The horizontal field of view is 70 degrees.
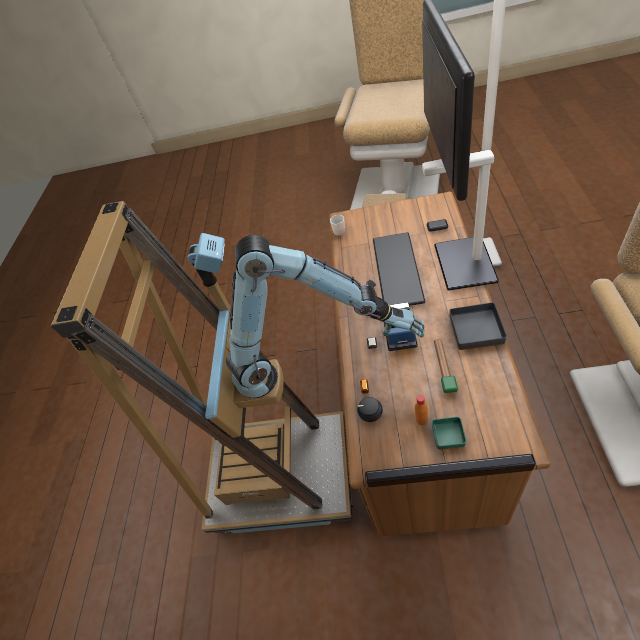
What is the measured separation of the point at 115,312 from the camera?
365.7cm

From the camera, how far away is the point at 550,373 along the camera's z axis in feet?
8.547

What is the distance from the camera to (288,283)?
347.3cm

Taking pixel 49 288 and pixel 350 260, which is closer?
pixel 350 260

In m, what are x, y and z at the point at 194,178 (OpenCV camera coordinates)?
(-1.288, -1.452, 4.685)

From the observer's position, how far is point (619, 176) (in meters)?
3.481

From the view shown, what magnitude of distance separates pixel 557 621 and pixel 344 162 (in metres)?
3.743

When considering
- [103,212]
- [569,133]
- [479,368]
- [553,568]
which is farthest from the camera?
[569,133]

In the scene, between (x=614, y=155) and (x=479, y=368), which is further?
(x=614, y=155)

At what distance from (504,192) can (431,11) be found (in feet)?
8.077

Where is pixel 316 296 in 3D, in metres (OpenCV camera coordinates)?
(-0.026, -0.172, 3.332)

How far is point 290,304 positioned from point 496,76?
1.879 meters

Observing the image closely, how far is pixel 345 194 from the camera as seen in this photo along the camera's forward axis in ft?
13.182

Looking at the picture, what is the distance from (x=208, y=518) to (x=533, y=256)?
8.665 ft

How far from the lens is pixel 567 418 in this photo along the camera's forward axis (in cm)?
242.9

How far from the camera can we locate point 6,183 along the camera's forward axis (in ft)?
17.734

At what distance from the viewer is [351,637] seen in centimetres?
202.2

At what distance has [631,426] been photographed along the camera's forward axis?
229.2cm

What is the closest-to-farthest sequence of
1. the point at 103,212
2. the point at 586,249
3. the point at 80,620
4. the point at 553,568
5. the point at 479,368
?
the point at 103,212
the point at 479,368
the point at 553,568
the point at 80,620
the point at 586,249

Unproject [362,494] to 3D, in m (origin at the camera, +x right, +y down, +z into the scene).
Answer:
(0.170, 0.697, 1.824)

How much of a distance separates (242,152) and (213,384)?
3.878 metres

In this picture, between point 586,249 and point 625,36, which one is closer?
point 586,249

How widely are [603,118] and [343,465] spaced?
3.785 m
